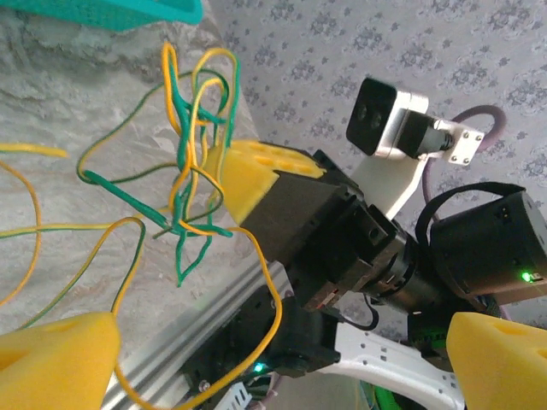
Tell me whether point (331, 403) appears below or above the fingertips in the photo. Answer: below
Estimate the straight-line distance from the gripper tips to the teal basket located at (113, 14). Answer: 37.0 centimeters
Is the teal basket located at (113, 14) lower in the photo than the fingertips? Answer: no
